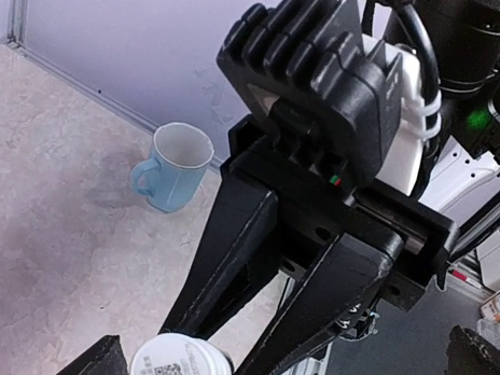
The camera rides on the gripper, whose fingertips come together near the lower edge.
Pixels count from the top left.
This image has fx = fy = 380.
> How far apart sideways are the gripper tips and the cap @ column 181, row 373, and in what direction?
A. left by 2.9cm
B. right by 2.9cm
A.
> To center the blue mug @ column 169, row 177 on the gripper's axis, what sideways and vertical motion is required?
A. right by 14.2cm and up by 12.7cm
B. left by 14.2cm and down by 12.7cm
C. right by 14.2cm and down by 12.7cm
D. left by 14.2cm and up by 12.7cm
B.
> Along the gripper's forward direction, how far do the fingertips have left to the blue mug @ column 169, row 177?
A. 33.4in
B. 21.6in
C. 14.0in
C.
